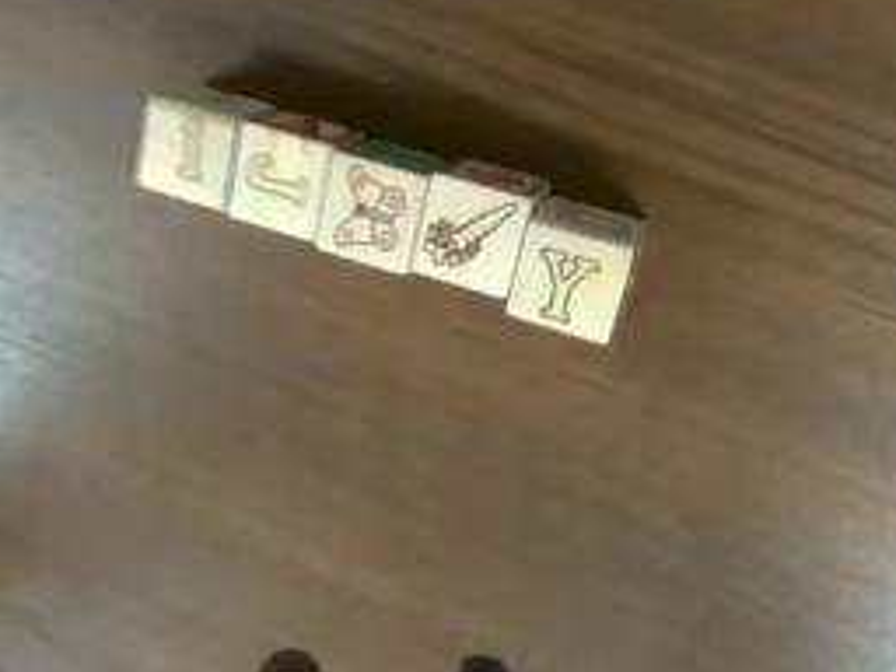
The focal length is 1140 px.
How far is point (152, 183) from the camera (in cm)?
35.3
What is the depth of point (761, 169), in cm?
31.8
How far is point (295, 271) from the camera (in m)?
0.377
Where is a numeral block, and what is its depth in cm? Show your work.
Pixel: (190, 124)
Edge pixels: (185, 198), (211, 92)
Span in the image = √((211 - 185)² + (198 - 92)²) = 109 px
Actual span ≈ 3.3 cm
Distance = focal length × actual span / span in the image = 1140 × 3.3 / 109 = 34.5 cm
